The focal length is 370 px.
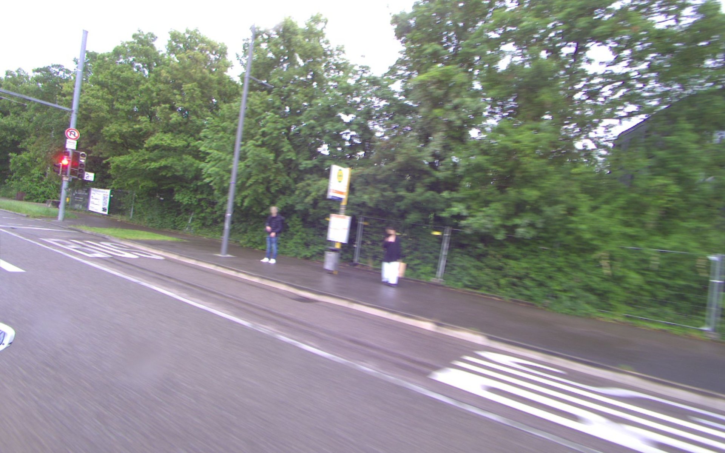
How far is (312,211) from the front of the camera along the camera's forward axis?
15491 millimetres

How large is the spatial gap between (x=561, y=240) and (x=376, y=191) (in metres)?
6.10

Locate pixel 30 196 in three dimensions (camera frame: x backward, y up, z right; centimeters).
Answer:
(-3875, 407, -3468)

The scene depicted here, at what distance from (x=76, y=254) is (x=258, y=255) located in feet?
20.0

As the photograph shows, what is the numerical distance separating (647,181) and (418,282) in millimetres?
7057

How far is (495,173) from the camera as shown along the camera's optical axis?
1191 cm

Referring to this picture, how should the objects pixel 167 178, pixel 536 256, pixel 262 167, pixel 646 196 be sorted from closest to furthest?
1. pixel 536 256
2. pixel 646 196
3. pixel 262 167
4. pixel 167 178

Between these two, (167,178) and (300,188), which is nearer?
(300,188)

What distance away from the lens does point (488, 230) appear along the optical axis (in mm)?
11414

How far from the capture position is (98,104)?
70.8 feet

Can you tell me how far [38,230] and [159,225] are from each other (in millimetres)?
7030

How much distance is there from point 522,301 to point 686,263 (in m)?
4.01

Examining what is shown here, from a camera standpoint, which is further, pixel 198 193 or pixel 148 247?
pixel 198 193

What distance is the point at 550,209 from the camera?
1033 centimetres

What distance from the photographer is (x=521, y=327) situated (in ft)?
25.1

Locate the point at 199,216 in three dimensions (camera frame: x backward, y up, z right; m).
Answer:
(-20.73, 1.09, -9.14)

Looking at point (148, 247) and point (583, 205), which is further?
point (148, 247)

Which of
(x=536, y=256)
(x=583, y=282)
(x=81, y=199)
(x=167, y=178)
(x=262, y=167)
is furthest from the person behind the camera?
(x=81, y=199)

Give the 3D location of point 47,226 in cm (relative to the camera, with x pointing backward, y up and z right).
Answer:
(-1807, 49, -1535)

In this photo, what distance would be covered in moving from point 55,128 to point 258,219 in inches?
711

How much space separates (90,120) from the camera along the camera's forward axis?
2299 centimetres

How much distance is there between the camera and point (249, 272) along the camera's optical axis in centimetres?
1043

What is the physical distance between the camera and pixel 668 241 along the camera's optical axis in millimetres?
9603
